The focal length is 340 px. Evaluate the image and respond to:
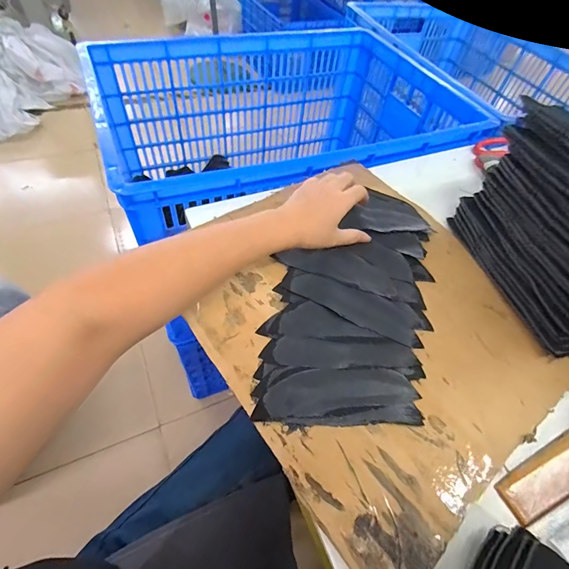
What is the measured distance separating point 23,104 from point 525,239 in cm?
244.3

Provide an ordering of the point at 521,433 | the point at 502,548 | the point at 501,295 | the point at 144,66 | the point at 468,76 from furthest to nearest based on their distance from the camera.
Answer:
the point at 468,76
the point at 144,66
the point at 501,295
the point at 521,433
the point at 502,548

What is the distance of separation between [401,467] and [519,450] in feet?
0.365

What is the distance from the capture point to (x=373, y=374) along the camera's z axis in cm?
32.2

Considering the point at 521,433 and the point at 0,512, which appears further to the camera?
the point at 0,512

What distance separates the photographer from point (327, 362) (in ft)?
1.070

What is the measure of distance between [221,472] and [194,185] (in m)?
0.369

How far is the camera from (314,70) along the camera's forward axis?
33.65 inches

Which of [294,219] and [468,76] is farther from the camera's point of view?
[468,76]

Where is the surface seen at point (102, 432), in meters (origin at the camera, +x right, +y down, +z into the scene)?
(-0.521, 0.426, 0.966)

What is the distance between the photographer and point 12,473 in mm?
180

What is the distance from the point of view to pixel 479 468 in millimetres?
284

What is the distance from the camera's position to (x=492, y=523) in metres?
0.265

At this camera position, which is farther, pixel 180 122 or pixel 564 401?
pixel 180 122

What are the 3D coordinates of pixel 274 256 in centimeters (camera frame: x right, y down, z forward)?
(-1.1, -3.3, 39.7)

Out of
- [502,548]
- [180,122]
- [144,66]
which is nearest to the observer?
[502,548]

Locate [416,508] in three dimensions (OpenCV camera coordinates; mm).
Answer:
(104, 177, 265)

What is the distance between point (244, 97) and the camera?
0.833 metres

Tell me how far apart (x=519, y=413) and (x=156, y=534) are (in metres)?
0.391

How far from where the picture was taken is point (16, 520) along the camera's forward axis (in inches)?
29.41

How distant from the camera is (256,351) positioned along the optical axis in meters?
0.331

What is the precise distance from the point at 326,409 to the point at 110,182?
1.204 ft

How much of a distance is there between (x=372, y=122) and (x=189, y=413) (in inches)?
39.58
